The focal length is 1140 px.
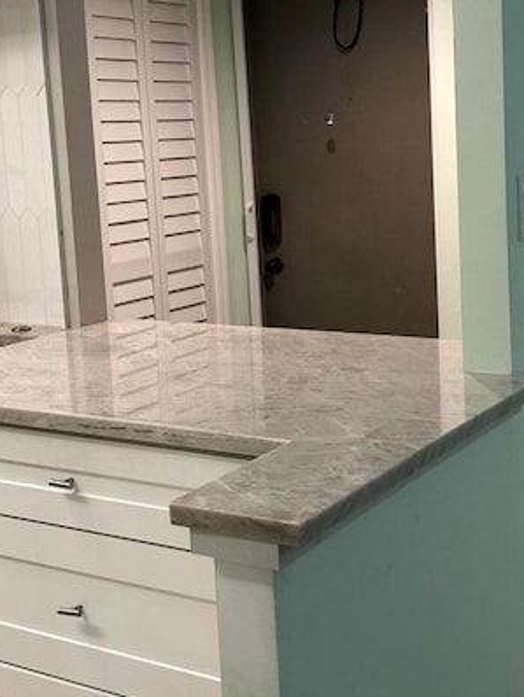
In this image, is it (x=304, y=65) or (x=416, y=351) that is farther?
(x=304, y=65)

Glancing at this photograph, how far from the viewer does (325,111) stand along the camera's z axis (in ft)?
14.0

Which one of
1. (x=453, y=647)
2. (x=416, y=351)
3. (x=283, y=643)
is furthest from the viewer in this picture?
(x=416, y=351)

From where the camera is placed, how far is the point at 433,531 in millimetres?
1831

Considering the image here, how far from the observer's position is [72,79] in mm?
2825

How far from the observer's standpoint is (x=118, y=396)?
2.14 metres

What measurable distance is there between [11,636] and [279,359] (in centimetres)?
74

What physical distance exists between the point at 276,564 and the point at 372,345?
1089mm

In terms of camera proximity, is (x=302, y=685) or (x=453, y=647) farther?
(x=453, y=647)

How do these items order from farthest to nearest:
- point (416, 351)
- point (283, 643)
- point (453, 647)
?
point (416, 351) → point (453, 647) → point (283, 643)

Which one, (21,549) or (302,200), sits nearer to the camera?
(21,549)

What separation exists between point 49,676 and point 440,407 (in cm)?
89

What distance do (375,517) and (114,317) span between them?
2632mm

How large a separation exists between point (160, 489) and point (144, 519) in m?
0.07

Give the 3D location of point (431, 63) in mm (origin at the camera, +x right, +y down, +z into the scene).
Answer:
(599, -1006, 3938)

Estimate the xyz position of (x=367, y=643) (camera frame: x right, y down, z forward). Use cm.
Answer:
(15, 43, 167)

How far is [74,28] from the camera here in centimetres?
282

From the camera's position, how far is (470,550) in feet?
6.43

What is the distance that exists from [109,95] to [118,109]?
66 millimetres

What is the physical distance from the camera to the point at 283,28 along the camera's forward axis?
14.2 ft

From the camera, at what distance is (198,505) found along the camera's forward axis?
57.4 inches

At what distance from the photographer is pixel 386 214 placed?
420 cm

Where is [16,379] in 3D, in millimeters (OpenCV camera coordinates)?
(-489, 59, 2333)
